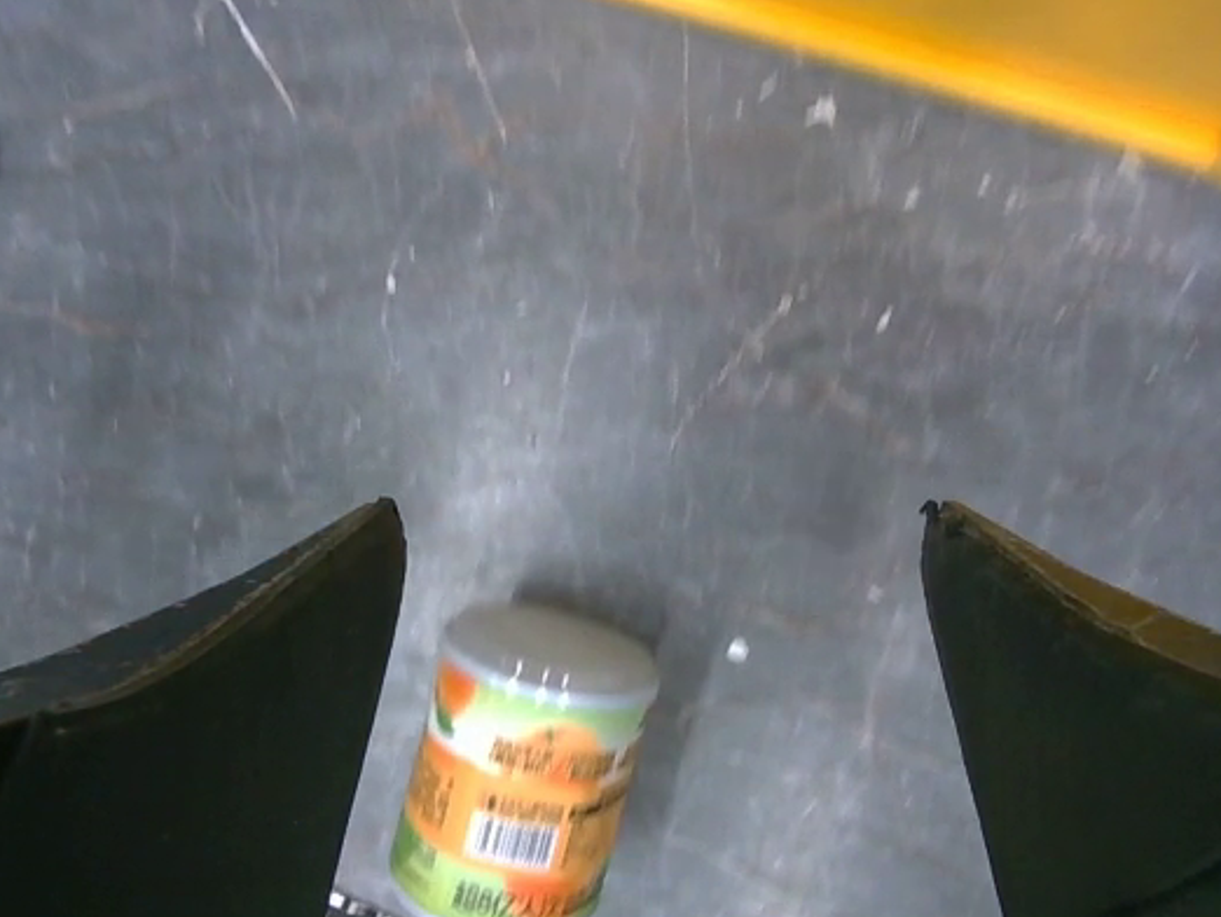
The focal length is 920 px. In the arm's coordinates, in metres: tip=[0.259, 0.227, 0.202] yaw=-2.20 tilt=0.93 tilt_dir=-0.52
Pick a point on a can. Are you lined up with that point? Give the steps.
Can: at (543, 695)
Where the gripper would land if lowered vertically: (742, 491)
Offset right in the image ≈ -0.055 m
Offset up in the image ≈ -0.060 m
Image right, in the arm's axes = (cos(yaw), sin(yaw)) = (cos(-2.20), sin(-2.20)) = (-0.589, -0.808)
Image up, in the arm's axes = (-sin(yaw), cos(yaw)) = (0.808, -0.589)
Move = offset right × image right + offset up × image up = -0.055 × (-0.589, -0.808) + (-0.060) × (0.808, -0.589) = (-0.016, 0.080) m
Goal = tip + move = (0.259, 0.227) + (-0.016, 0.080) = (0.243, 0.307) m
Length of the move = √((-0.016)² + 0.080²) = 0.082 m
Lined up (within 0.02 m)? 0.082 ≥ 0.02, so no
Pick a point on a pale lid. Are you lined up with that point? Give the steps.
Pale lid: at (555, 651)
Where the gripper would land if lowered vertically: (742, 491)
Offset right in the image ≈ -0.057 m
Offset up in the image ≈ -0.050 m
Image right, in the arm's axes = (cos(yaw), sin(yaw)) = (cos(-2.20), sin(-2.20)) = (-0.589, -0.808)
Image up, in the arm's axes = (-sin(yaw), cos(yaw)) = (0.808, -0.589)
Move = offset right × image right + offset up × image up = -0.057 × (-0.589, -0.808) + (-0.050) × (0.808, -0.589) = (-0.007, 0.076) m
Goal = tip + move = (0.259, 0.227) + (-0.007, 0.076) = (0.252, 0.303) m
Length of the move = √((-0.007)² + 0.076²) = 0.076 m
Lined up (within 0.02 m)? 0.076 ≥ 0.02, so no
